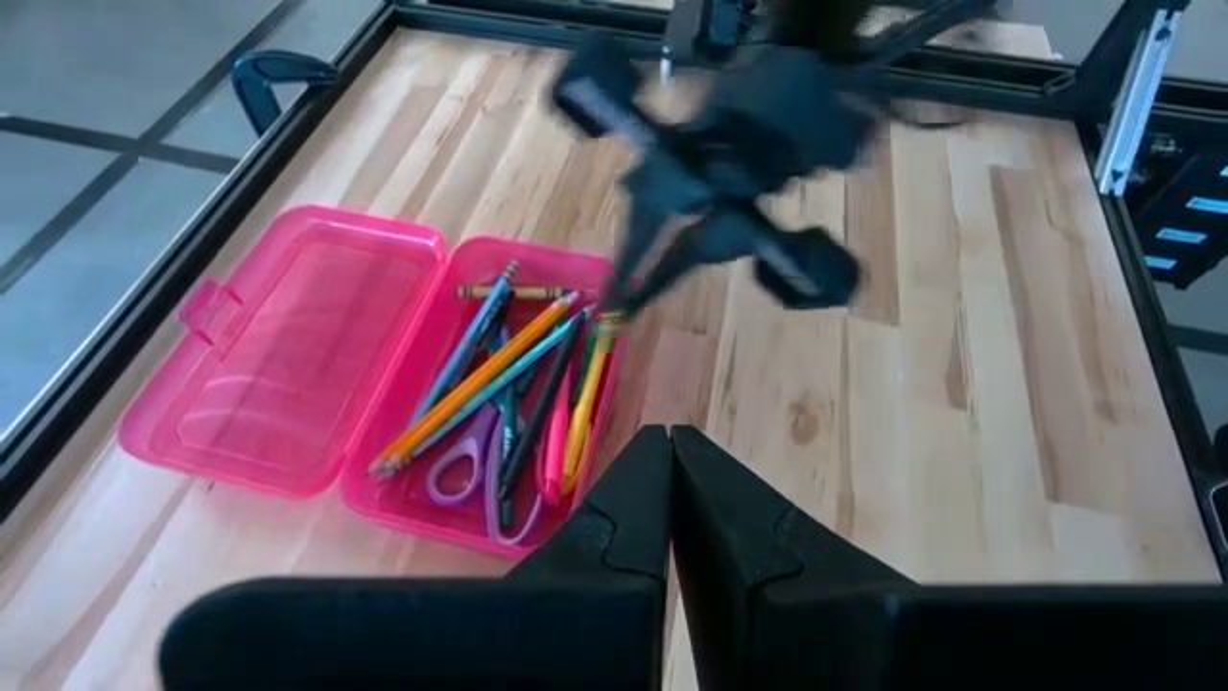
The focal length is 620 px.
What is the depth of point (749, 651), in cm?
6.3
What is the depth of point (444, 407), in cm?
41.8
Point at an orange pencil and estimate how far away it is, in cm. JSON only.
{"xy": [394, 457], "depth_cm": 40.4}
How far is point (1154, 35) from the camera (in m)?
0.551
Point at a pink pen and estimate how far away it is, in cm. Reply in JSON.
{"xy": [561, 415], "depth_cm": 42.3}
